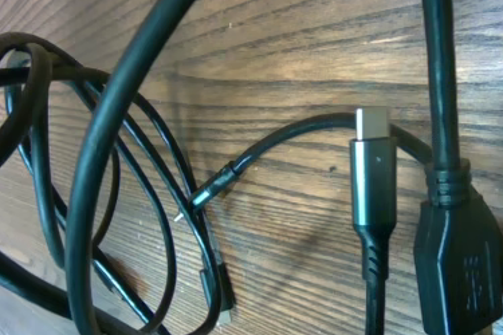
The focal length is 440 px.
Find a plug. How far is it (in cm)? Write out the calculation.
Location: (458, 236)
Edges: (418, 274), (501, 271)
Span in pixels = sqrt((501 - 418)^2 + (274 - 271)^2) = 83 px
Physical span: about 1.7 cm
Depth = focal length * physical span / span in pixels = 440 * 1.7 / 83 = 9.0 cm
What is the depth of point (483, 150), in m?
0.118
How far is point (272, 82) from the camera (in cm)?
16.0
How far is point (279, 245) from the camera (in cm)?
18.4
